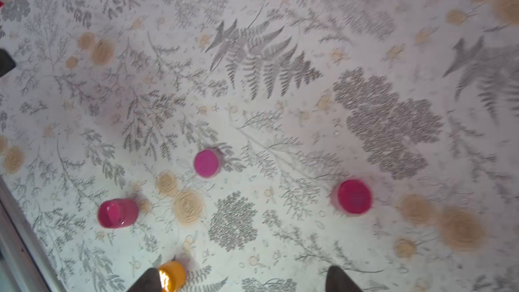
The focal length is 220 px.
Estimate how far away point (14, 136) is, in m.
0.345
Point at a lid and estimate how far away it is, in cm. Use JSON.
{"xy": [354, 196], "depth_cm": 22.1}
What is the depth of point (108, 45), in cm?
34.4
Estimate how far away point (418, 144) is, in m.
0.242
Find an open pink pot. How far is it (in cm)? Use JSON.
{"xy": [117, 212], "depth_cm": 25.7}
